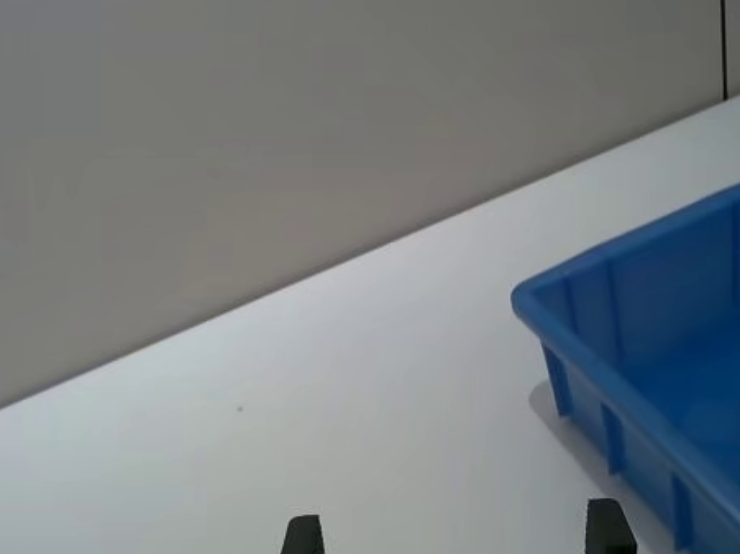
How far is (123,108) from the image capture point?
447 millimetres

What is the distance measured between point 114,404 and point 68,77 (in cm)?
21.2

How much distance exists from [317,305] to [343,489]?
0.182 metres

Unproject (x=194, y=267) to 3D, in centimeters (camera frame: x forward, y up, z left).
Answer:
(50.1, 0.6, 13.2)

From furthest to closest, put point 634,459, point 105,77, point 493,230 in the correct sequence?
point 493,230 → point 105,77 → point 634,459

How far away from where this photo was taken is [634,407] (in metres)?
0.212

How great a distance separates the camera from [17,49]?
418 mm

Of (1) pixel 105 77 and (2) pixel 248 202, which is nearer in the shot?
(1) pixel 105 77

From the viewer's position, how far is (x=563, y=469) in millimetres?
284

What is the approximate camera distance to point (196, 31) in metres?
0.443

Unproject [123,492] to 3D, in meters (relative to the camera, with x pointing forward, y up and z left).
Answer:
(0.357, -0.118, 0.134)

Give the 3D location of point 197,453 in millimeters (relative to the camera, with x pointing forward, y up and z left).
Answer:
(367, -100, 97)

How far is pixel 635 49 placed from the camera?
1.778ft

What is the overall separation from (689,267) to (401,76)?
0.889ft

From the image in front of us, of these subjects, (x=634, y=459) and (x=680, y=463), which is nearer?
(x=680, y=463)

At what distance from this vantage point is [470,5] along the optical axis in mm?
490

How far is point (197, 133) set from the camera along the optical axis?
465mm

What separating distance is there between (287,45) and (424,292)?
19.7 centimetres

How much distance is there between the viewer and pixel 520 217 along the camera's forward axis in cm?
49.6

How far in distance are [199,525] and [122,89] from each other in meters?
0.286

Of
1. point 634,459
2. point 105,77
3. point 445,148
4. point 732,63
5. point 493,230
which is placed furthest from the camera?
point 732,63

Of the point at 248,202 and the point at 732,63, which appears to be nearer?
the point at 248,202

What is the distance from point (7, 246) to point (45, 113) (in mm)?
95
